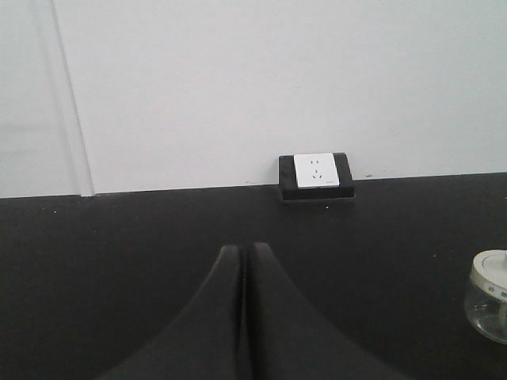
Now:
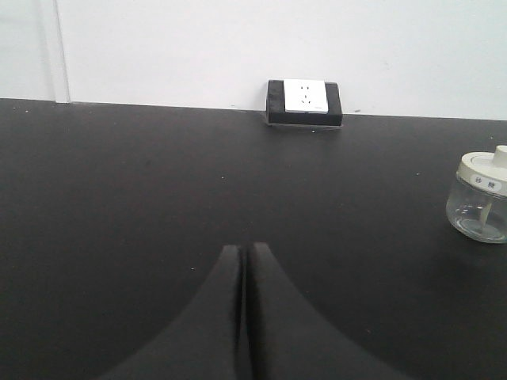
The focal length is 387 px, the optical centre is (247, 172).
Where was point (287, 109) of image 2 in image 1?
[299, 186]
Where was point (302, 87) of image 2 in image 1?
[312, 161]
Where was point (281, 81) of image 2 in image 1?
[291, 157]
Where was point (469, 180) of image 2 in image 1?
[482, 287]
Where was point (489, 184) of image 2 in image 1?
[501, 293]
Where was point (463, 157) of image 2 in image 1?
[475, 258]
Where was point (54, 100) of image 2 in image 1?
[79, 194]
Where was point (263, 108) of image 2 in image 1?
[276, 182]
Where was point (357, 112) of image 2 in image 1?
[369, 176]
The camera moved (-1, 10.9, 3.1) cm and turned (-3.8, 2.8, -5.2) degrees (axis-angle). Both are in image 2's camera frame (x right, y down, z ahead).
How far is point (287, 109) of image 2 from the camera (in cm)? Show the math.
Match in image 1: (299, 186)
Lens distortion: small
Without the rotation = (299, 186) rotated by (3.8, -2.8, 5.2) degrees = (280, 164)
Parallax in y = 164 - 109 = 55 px
Pixels from centre = 164 - 172 = -8 px
Depth = (focal length * move down - pixels from centre * move ahead) / parallax = (387 * 10.9 - (-8) * 3.1) / 55 = (4218.3 - (-24.8)) / 55 = 4243.1 / 55 = 77.1 cm
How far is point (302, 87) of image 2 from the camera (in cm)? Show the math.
Match in image 1: (312, 161)
Lens distortion: small
Without the rotation = (312, 161) rotated by (3.8, -2.8, 5.2) degrees = (295, 140)
Parallax in y = 140 - 87 = 53 px
Pixels from centre = 140 - 172 = -32 px
Depth = (focal length * move down - pixels from centre * move ahead) / parallax = (387 * 10.9 - (-32) * 3.1) / 53 = (4218.3 - (-99.2)) / 53 = 4317.5 / 53 = 81.5 cm
